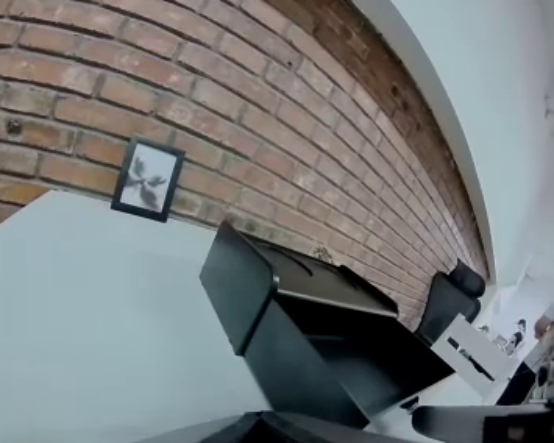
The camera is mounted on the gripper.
Question: Camera-to-point at column 227, row 145 range?
A: 0.172 m
B: 0.098 m
C: 0.301 m
D: 0.529 m
Answer: D

Question: How much distance separates the camera from the box at pixel column 253, row 292?
A: 1.137 m
B: 0.181 m
C: 0.616 m
D: 0.334 m
Answer: B

Question: Based on this photo, what's the distance between the point at column 322, row 395 and the box at pixel column 253, row 292?
A: 0.019 m
B: 0.094 m
C: 0.033 m
D: 0.055 m
Answer: B

Question: Depth comparison between the point at column 52, row 253 and the point at column 152, row 100: which is farther?
A: the point at column 52, row 253
B: the point at column 152, row 100
Answer: B

